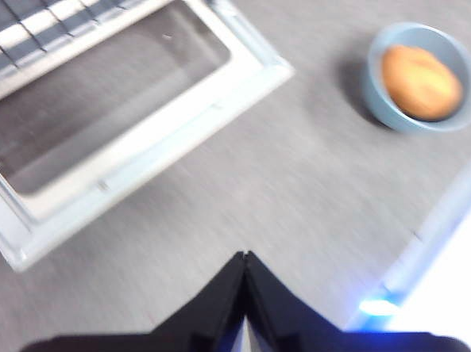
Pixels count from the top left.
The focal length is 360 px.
### How much should the hand move in the plane perpendicular to the gripper's axis to point right at the blue bowl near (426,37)?
[1] right: 19.5 cm / up: 8.9 cm
[2] right: 19.5 cm / down: 8.9 cm
[3] left: 19.5 cm / down: 8.9 cm
[4] left: 19.5 cm / up: 8.9 cm
1

### How far forward is the blue bowl, measured from the fingertips along where the gripper points?
[1] 63.3 cm
[2] 31.9 cm
[3] 45.0 cm
2

